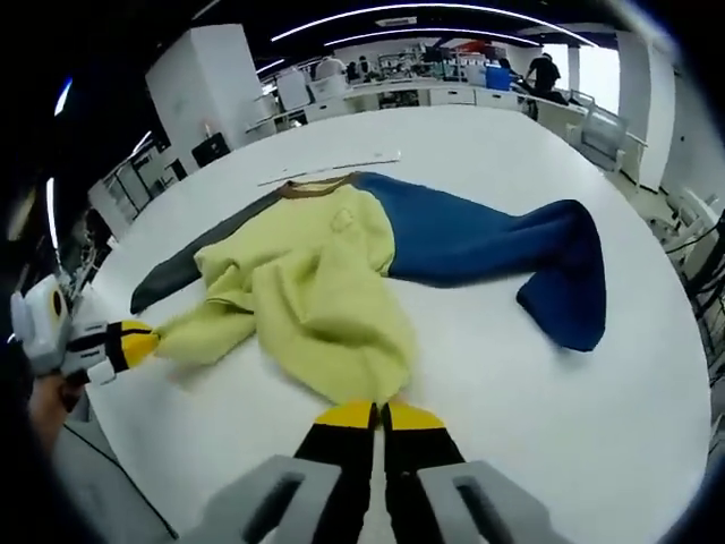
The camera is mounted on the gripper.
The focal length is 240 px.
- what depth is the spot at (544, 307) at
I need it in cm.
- 15.5 centimetres
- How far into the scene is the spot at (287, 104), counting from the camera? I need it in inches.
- 66.3 inches
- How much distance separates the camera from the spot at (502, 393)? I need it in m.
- 0.129 metres
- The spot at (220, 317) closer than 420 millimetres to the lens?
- yes
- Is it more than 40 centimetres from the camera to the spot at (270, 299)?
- no
